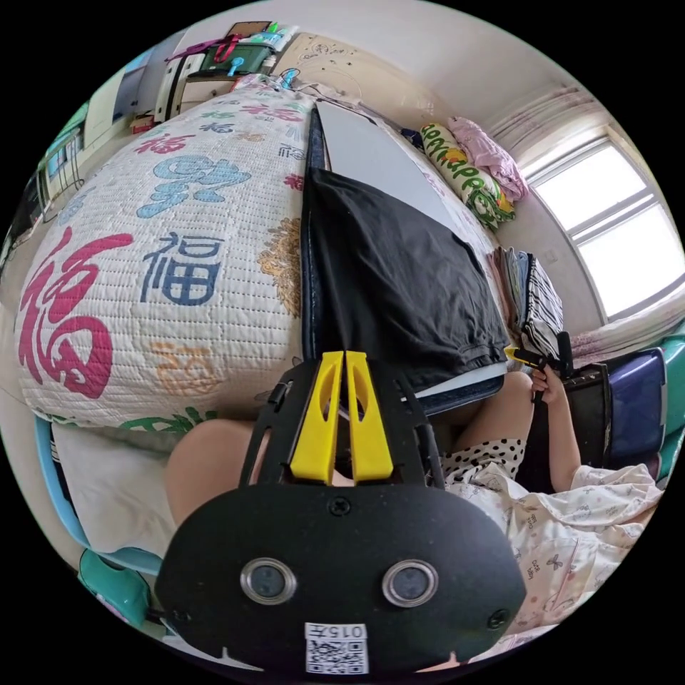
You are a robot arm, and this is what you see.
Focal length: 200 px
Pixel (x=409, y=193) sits 56 cm from the camera.
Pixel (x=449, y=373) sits 37 cm from the camera.
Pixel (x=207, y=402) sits 26 cm from the camera.
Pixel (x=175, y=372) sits 19 cm from the camera.
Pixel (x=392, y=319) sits 32 cm from the camera.
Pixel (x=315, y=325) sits 26 cm from the camera.
